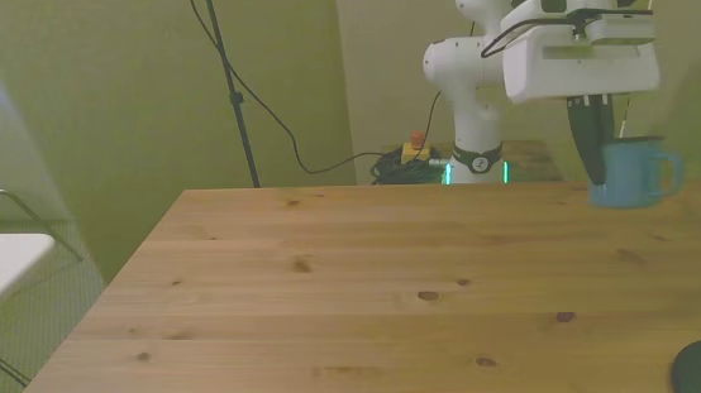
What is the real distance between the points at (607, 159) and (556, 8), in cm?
17.5
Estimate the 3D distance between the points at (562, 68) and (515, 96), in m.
0.06
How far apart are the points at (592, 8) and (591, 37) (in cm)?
3.6
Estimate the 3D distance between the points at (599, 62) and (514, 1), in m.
0.16
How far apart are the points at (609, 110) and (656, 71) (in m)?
0.08
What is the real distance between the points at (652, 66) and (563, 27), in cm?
13.8
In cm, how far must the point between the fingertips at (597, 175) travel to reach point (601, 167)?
1.4
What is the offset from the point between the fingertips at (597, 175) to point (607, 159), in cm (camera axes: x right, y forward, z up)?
0.8, -0.8, 1.6
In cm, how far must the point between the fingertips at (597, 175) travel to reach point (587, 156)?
2.6
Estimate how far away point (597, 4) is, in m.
0.53
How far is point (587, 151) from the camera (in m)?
0.56
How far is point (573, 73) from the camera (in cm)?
54.1
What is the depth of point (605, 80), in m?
0.56
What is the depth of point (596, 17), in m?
0.54
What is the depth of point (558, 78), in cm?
53.3
